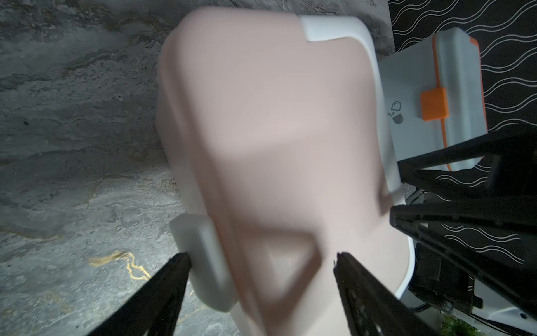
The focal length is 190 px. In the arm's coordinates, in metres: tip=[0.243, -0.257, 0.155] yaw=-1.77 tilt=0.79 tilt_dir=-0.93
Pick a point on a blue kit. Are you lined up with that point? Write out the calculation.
Blue kit: pixel (412, 87)
Spot straight below the gripper: (264, 265)
Gap right in the picture ≈ 0.340 m
Gap up in the picture ≈ 0.189 m
Picture right, in the arm's axes = (cos(yaw), sin(yaw)) = (cos(-1.77), sin(-1.77)) = (-0.198, -0.980)
Picture up, in the arm's axes = (-sin(yaw), cos(yaw)) = (0.980, -0.198)
Move = gap right × picture right + gap up × picture up = 0.340 × (-0.198, -0.980) + 0.189 × (0.980, -0.198) = (0.118, -0.371) m
Goal = tip + move = (0.243, -0.257) + (0.118, -0.371) = (0.361, -0.628) m
Length of the move = √(0.118² + (-0.371)²) = 0.389 m
Lined up (within 0.02 m)? 0.389 ≥ 0.02, so no
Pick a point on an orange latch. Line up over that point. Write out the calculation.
Orange latch: pixel (435, 105)
Spot straight below the gripper: (264, 265)
Gap right in the picture ≈ 0.339 m
Gap up in the picture ≈ 0.149 m
Picture right, in the arm's axes = (cos(yaw), sin(yaw)) = (cos(-1.77), sin(-1.77)) = (-0.198, -0.980)
Picture up, in the arm's axes = (-sin(yaw), cos(yaw)) = (0.980, -0.198)
Move = gap right × picture right + gap up × picture up = 0.339 × (-0.198, -0.980) + 0.149 × (0.980, -0.198) = (0.079, -0.362) m
Goal = tip + move = (0.243, -0.257) + (0.079, -0.362) = (0.322, -0.619) m
Length of the move = √(0.079² + (-0.362)²) = 0.371 m
Lined up already (within 0.02 m)? 0.371 ≥ 0.02, so no
